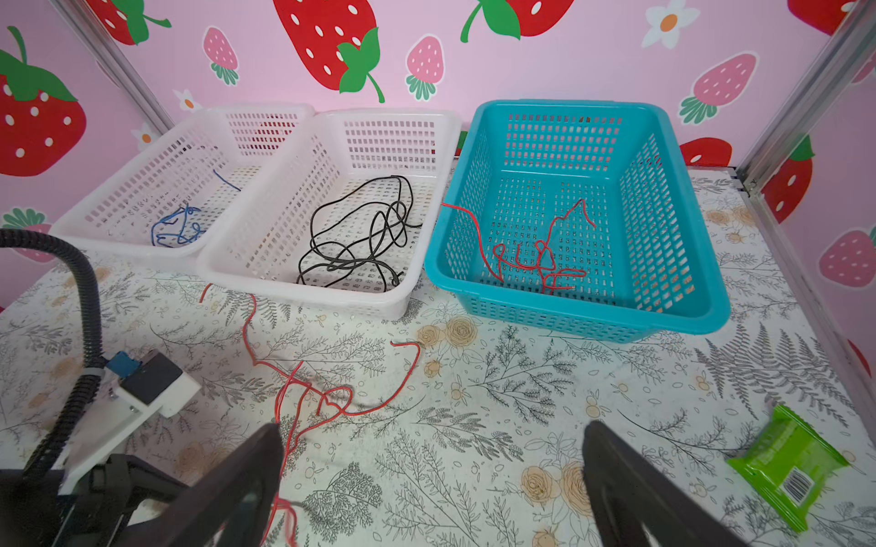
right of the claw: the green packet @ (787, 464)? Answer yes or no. yes
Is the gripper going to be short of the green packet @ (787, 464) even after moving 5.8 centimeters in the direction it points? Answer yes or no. yes
